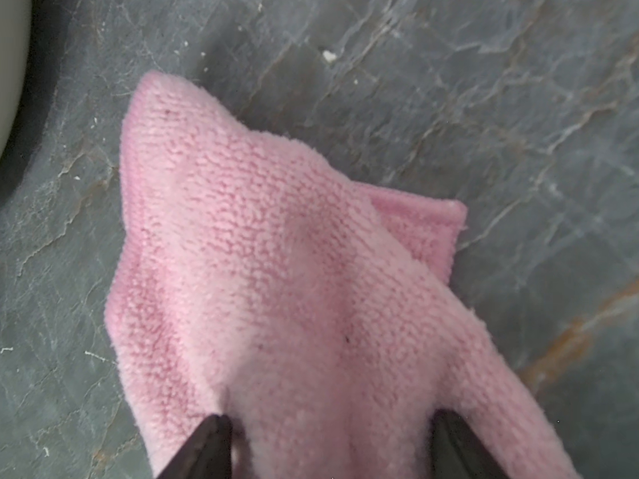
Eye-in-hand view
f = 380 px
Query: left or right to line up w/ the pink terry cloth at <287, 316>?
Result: left
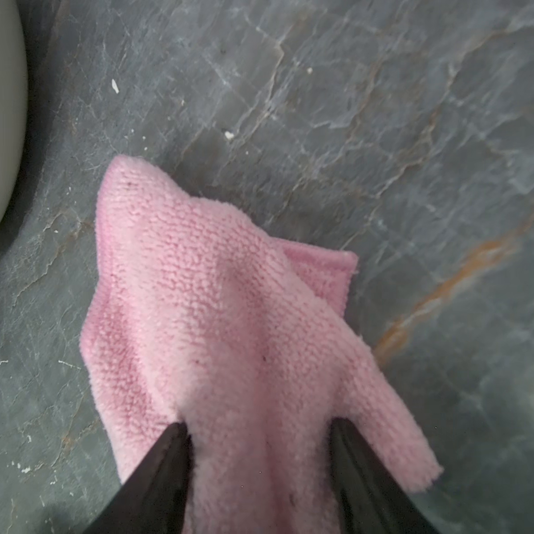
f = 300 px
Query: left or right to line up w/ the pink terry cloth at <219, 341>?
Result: left
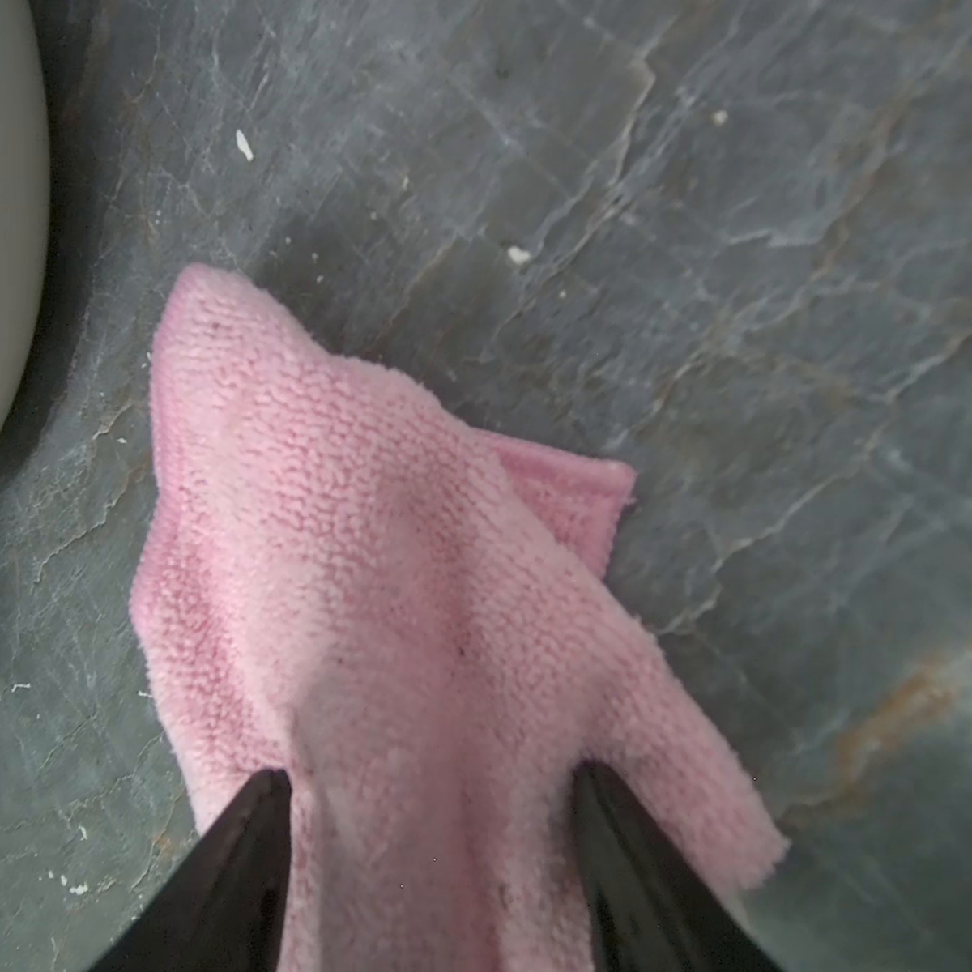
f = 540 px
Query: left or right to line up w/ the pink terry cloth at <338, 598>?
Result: left
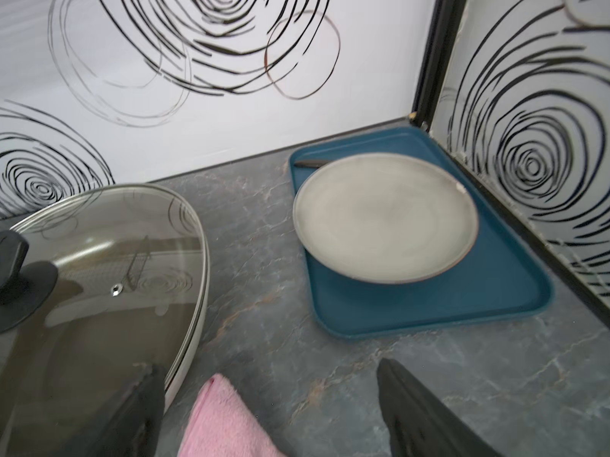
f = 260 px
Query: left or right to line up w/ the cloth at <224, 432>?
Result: left
